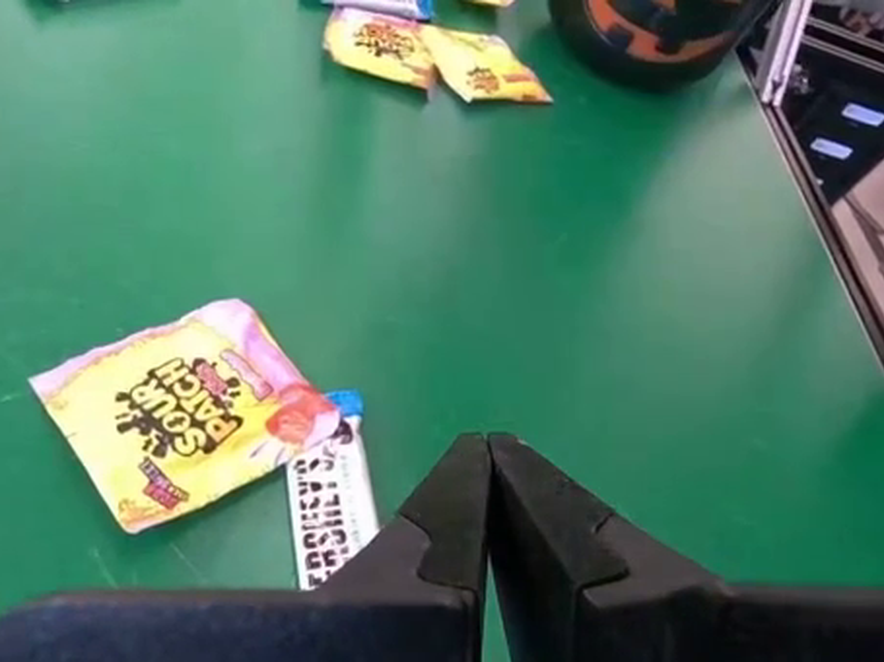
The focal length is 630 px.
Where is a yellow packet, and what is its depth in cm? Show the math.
Position in the image: (187, 406)
Edge pixels: (81, 461), (284, 355)
Size in the image = √((284 − 81)² + (461 − 355)²) = 229 px
Actual size ≈ 7.7 cm
Depth = focal length × actual size ÷ size in the image = 630 × 7.7 ÷ 229 = 21.2 cm
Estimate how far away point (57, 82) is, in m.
0.30
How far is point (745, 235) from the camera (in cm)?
39.9
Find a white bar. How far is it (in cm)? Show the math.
Position in the image: (327, 509)
Edge pixels: (287, 495), (370, 484)
Size in the image = √((370 − 287)² + (495 − 484)²) = 84 px
Actual size ≈ 2.8 cm
Depth = focal length × actual size ÷ size in the image = 630 × 2.8 ÷ 84 = 21.0 cm
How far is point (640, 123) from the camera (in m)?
0.44
